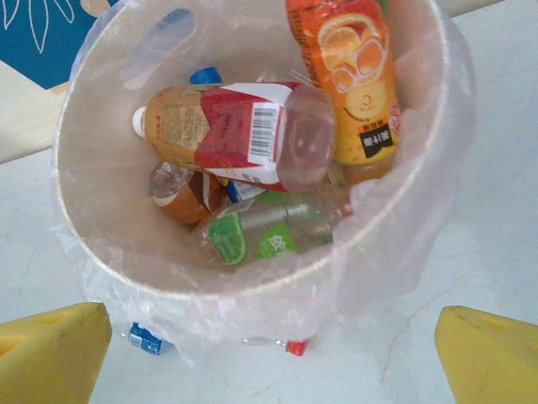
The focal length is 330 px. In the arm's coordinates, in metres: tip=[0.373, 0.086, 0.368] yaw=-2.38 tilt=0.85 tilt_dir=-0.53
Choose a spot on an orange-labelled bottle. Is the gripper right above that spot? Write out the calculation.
Orange-labelled bottle: at (342, 37)
Going straight down, the gripper lands at: (312, 320)
Error right in the image ≈ 0.025 m
Error up in the image ≈ 0.158 m
Image right, in the arm's axes = (cos(yaw), sin(yaw)) = (cos(-2.38), sin(-2.38)) = (-0.724, -0.690)
Image up, in the arm's axes = (-sin(yaw), cos(yaw)) = (0.690, -0.724)
Move = error right × image right + error up × image up = 0.025 × (-0.724, -0.690) + 0.158 × (0.690, -0.724) = (0.091, -0.132) m
Target = tip + move = (0.373, 0.086) + (0.091, -0.132) = (0.464, -0.046) m
Distance to move = √(0.091² + (-0.132)²) = 0.160 m
Lined up (within 0.02 m)? 0.160 ≥ 0.02, so no
